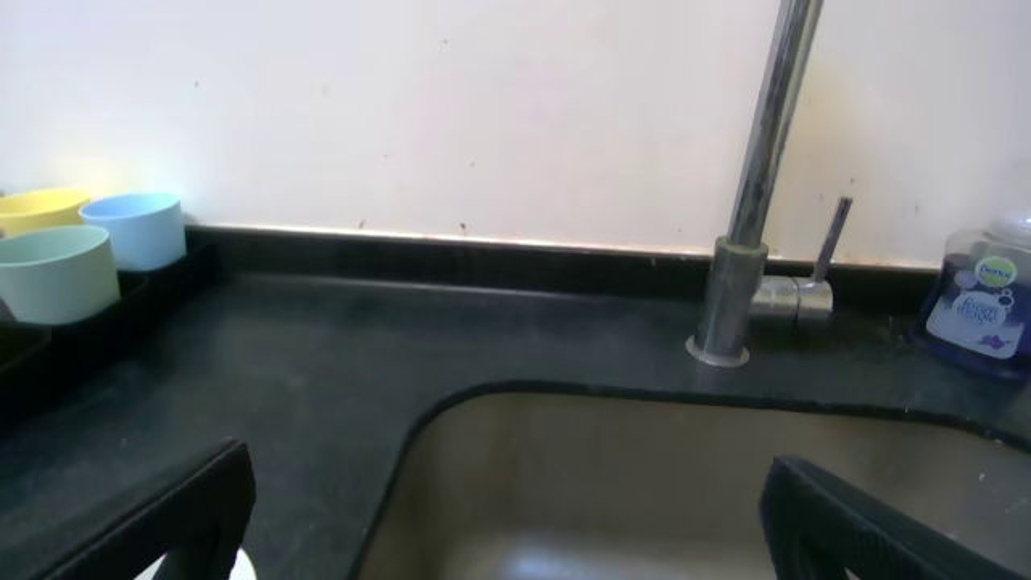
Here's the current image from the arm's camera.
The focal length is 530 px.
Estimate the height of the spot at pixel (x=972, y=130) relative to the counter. 16.0 cm
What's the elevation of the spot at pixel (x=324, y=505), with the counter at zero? 0.0 cm
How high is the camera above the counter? 23.2 cm
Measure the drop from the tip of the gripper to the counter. 15.9 cm
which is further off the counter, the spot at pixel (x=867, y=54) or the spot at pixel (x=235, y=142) the spot at pixel (x=867, y=54)
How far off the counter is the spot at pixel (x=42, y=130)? 12.7 cm
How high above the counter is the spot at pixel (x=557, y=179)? 10.4 cm
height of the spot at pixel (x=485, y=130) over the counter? 14.3 cm
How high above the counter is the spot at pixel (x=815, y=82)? 19.2 cm
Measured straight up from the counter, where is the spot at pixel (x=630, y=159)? 12.5 cm
